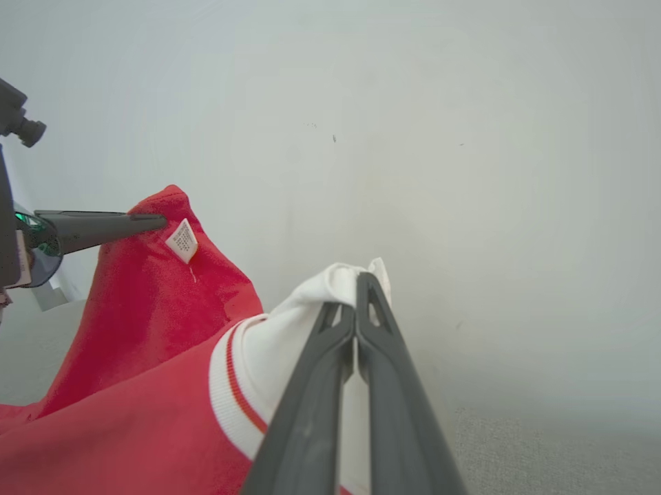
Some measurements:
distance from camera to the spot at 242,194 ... 55.3 cm
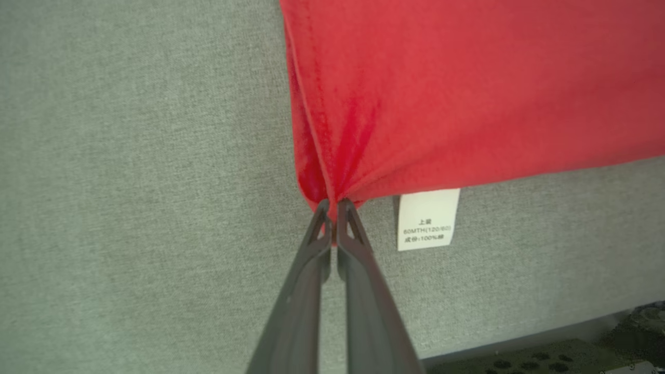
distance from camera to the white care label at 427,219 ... 11.9 cm
